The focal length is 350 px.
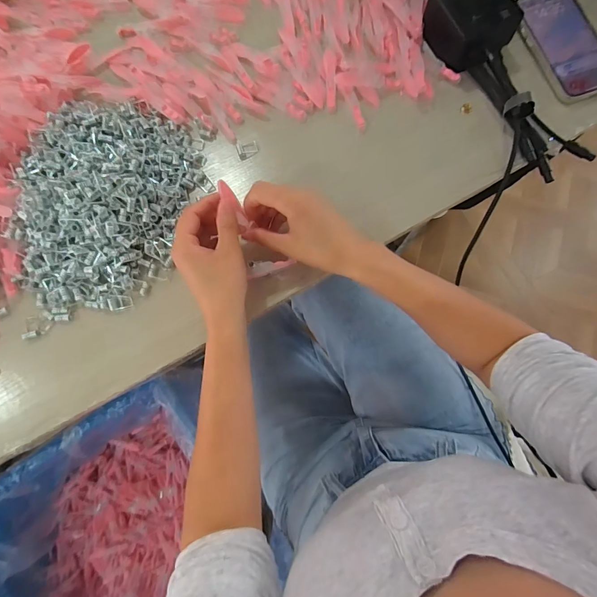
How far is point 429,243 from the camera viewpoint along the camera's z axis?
1.134 metres

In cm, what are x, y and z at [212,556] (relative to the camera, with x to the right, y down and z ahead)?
(-6.5, 19.5, 27.9)

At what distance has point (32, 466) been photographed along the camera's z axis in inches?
27.17

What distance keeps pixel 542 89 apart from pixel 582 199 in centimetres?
92.1

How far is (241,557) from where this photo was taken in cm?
28.0

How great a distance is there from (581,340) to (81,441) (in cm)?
133.7

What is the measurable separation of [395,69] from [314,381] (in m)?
0.464

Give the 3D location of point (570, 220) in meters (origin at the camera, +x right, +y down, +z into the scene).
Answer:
(0.853, -0.245, 1.085)

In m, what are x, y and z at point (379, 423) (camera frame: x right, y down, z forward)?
(0.114, 0.175, 0.505)

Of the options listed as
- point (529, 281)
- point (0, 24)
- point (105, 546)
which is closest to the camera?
point (0, 24)

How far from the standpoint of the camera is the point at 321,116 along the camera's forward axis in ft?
1.304

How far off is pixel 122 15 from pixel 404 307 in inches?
19.22

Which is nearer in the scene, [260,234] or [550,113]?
[260,234]

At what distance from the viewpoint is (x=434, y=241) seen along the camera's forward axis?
112.5 centimetres

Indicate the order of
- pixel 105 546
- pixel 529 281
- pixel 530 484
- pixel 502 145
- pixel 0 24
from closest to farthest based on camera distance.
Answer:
pixel 530 484, pixel 502 145, pixel 0 24, pixel 105 546, pixel 529 281

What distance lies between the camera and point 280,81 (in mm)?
400

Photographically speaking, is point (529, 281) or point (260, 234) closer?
point (260, 234)

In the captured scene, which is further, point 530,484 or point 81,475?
point 81,475

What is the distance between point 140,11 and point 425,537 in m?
0.613

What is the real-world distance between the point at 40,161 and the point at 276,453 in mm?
477

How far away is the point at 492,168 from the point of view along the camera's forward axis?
0.374 m

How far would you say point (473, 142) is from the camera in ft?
1.263

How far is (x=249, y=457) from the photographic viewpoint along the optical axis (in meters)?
0.336
